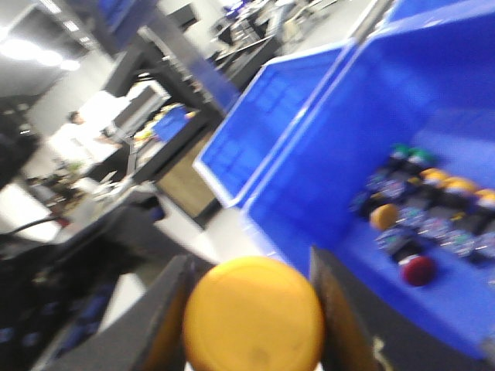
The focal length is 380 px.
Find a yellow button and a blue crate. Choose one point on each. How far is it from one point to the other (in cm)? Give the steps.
Yellow button: at (253, 316), depth ≈ 9.6 cm
Blue crate: at (257, 127), depth ≈ 98.7 cm
Gap across the image ≈ 16.4 cm
Depth gap = 98.7 − 9.6 = 89.1 cm
Distance = √(gap across the image² + depth gap²) = √(16.4² + 89.1²) = 90.6 cm
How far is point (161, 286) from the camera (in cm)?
9.2
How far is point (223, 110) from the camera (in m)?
1.010
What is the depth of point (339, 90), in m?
0.544
